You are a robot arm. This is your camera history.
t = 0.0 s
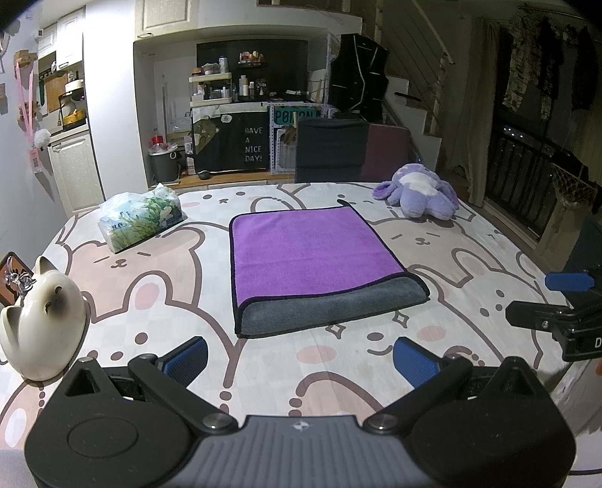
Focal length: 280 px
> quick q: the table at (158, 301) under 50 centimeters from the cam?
yes
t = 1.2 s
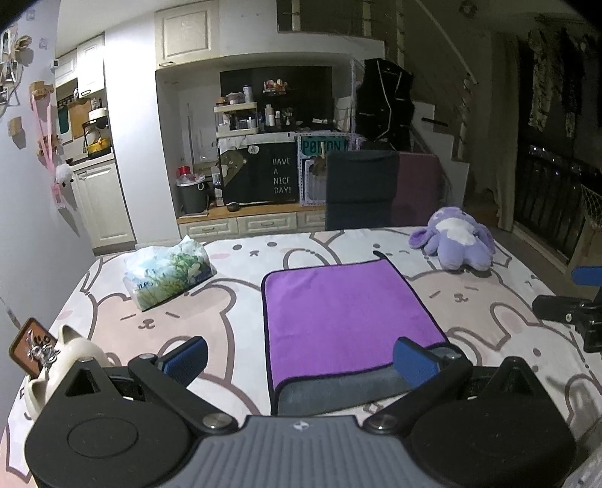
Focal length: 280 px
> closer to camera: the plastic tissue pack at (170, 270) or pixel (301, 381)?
Pixel (301, 381), I think.
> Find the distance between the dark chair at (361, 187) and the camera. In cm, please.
The camera is 131 centimeters from the dark chair at (361, 187).
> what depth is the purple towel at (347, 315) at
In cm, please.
I'd estimate 48 centimeters.
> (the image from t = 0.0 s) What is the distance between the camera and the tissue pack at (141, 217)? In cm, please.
49 centimeters or so.
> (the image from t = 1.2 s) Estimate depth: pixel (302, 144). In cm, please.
I'd estimate 195 centimeters.
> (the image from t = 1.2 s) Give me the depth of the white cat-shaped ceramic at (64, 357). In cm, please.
Maybe 27 centimeters.
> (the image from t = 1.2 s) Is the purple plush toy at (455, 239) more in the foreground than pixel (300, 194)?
yes
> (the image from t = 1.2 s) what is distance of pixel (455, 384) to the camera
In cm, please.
I'd say 8 centimeters.
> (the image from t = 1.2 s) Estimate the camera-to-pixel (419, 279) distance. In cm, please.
I'd estimate 56 centimeters.
